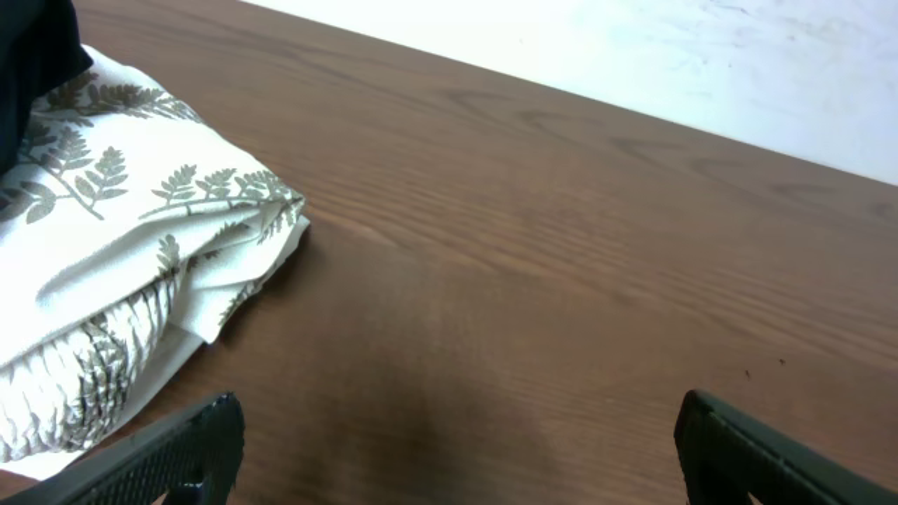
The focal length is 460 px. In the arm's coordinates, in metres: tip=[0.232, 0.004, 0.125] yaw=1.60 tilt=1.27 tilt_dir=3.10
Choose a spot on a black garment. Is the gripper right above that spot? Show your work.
Black garment: pixel (45, 58)
Where the gripper would land: below the image
Gap right in the image: about -0.145 m
Gap up in the image: about 0.114 m
Image right, in the arm's axes = (cos(yaw), sin(yaw)) = (cos(1.60), sin(1.60)) = (-0.029, 1.000)
Image up, in the arm's axes = (-sin(yaw), cos(yaw)) = (-1.000, -0.029)
Move = gap right * image right + gap up * image up = -0.145 * (-0.029, 1.000) + 0.114 * (-1.000, -0.029) = (-0.110, -0.148) m
New position = tip + move = (0.232, 0.004) + (-0.110, -0.148) = (0.122, -0.144) m
Distance to move = sqrt((-0.110)^2 + (-0.148)^2) = 0.184 m
Lined up (within 0.02 m)? 0.184 >= 0.02, so no
